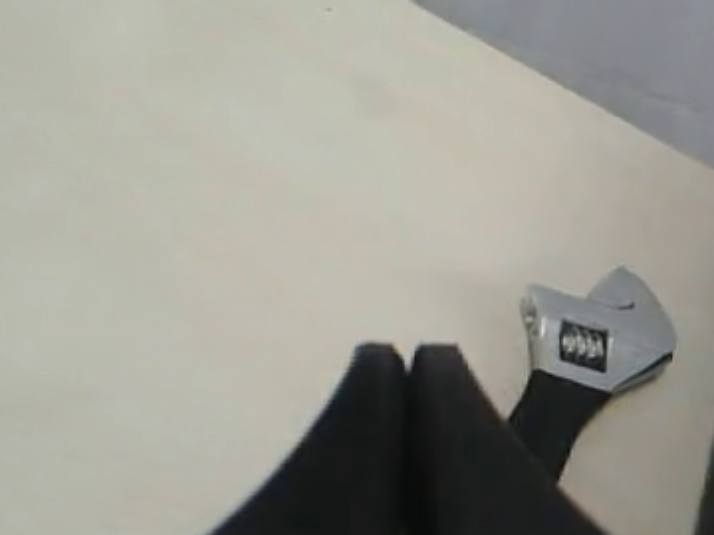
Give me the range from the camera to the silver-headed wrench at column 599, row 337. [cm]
31.5 centimeters
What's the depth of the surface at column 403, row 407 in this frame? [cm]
10.0 centimeters
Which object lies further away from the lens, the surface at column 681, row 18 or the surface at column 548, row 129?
The surface at column 681, row 18
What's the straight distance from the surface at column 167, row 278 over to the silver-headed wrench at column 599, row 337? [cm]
13.7 centimeters
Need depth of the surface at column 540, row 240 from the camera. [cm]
35.5 centimeters
